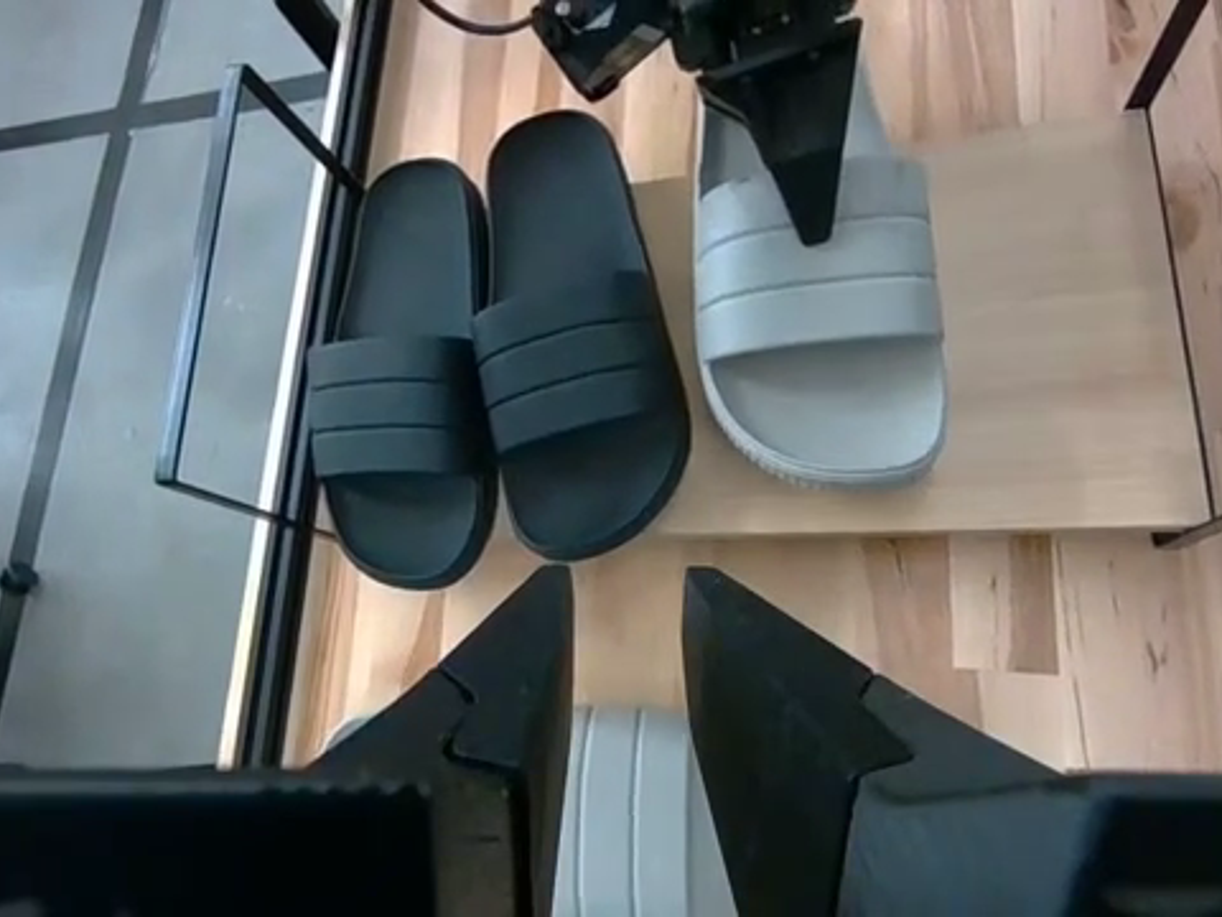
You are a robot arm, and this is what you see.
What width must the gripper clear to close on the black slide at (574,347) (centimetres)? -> 8.8 cm
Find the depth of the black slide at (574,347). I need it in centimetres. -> 38.1 cm
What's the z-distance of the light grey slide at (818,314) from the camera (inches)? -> 12.2 in
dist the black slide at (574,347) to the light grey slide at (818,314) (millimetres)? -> 116 mm
